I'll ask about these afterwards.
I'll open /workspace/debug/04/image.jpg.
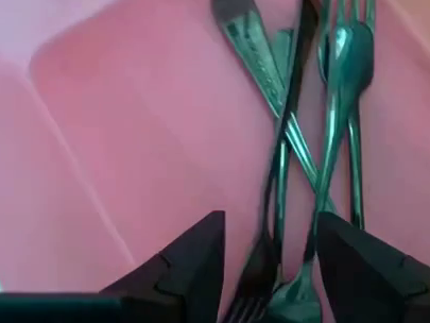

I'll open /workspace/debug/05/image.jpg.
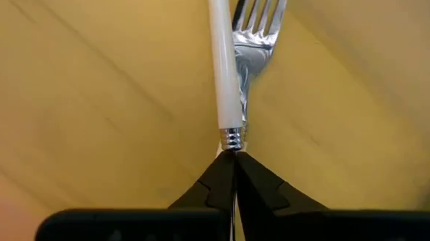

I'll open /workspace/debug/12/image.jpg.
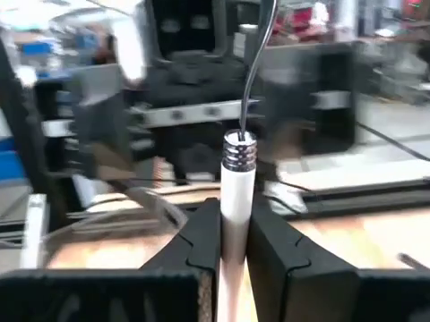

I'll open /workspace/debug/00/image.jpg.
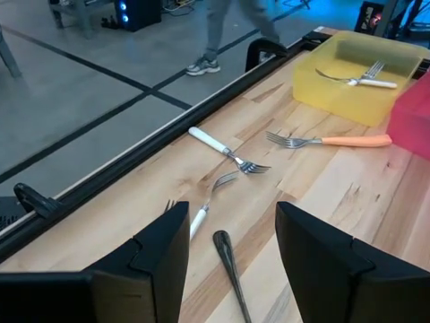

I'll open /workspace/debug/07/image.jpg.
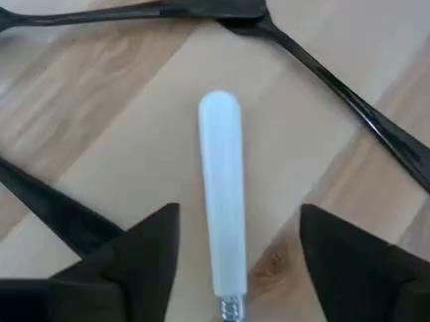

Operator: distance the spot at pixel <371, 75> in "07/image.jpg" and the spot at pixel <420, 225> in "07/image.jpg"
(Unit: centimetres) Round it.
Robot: 7 cm.
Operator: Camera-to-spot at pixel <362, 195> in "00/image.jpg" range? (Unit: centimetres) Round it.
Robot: 40 cm.
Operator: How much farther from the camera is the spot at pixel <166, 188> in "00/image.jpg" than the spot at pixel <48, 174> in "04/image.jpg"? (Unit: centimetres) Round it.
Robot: 25 cm.
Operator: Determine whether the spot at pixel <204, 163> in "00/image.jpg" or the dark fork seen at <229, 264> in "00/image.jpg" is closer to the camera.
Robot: The dark fork seen at <229, 264> in "00/image.jpg".
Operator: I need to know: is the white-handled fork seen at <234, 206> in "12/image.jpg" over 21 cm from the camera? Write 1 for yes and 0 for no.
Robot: 0
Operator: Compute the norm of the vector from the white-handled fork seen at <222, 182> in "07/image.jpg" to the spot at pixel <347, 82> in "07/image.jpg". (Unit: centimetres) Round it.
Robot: 7 cm.
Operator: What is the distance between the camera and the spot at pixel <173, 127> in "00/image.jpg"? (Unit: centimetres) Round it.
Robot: 50 cm.
